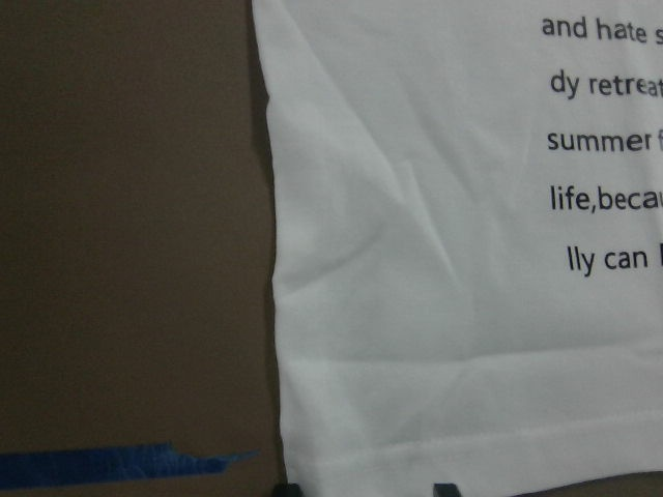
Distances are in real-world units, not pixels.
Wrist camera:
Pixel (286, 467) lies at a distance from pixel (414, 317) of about 64 millimeters.
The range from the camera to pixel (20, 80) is 145 millimeters.
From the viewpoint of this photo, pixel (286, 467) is 152 millimeters away.
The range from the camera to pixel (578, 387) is 175 millimeters.
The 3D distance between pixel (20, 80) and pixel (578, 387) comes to 212 millimeters.
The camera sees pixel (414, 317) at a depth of 165 millimeters.
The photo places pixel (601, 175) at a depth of 183 millimeters.
